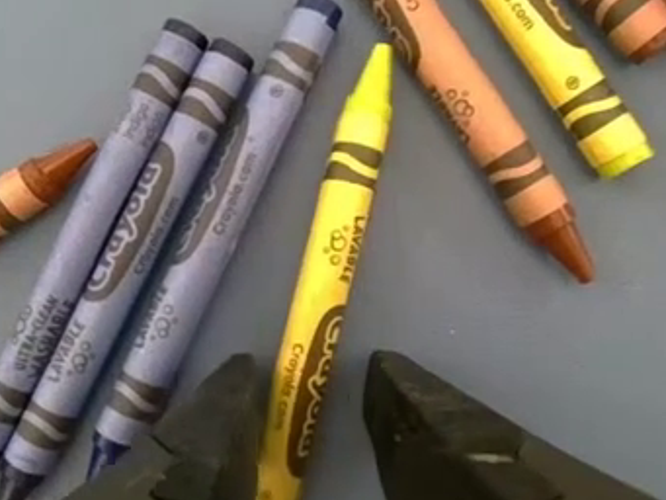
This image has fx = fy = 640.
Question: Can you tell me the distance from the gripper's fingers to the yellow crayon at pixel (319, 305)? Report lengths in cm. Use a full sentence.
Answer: The gap from the gripper tips to the yellow crayon at pixel (319, 305) is around 1.7 cm.

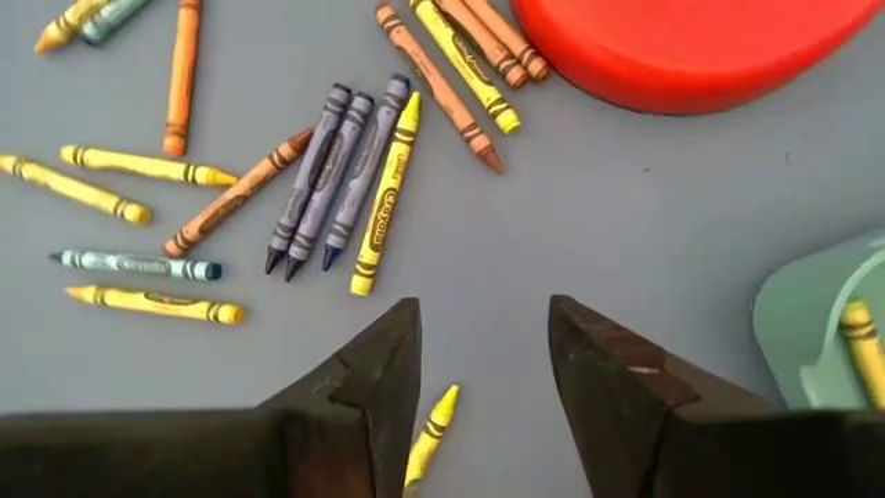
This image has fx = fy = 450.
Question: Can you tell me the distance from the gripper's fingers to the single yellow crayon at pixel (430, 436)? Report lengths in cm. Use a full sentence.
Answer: The gap from the gripper tips to the single yellow crayon at pixel (430, 436) is around 10.7 cm.

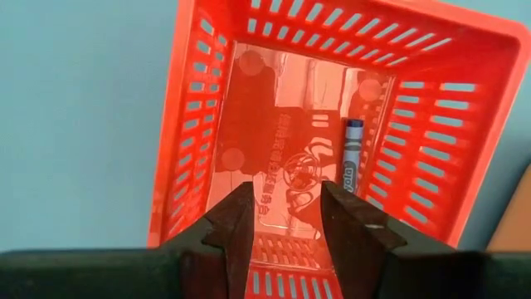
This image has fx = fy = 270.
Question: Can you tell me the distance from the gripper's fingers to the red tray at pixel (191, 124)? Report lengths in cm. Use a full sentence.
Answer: The gap from the gripper tips to the red tray at pixel (191, 124) is around 4.8 cm.

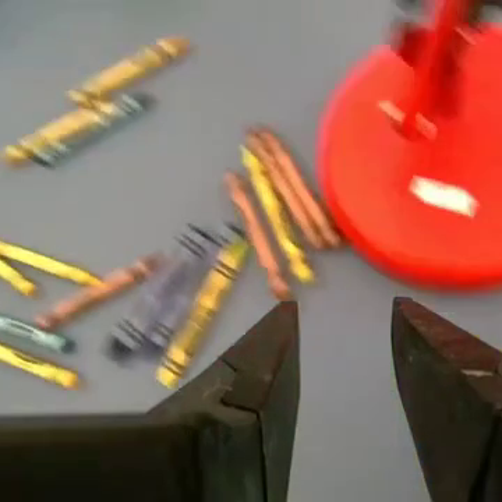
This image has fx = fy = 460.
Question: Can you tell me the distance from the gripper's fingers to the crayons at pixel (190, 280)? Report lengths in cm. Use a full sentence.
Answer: The gap from the gripper tips to the crayons at pixel (190, 280) is around 17.1 cm.

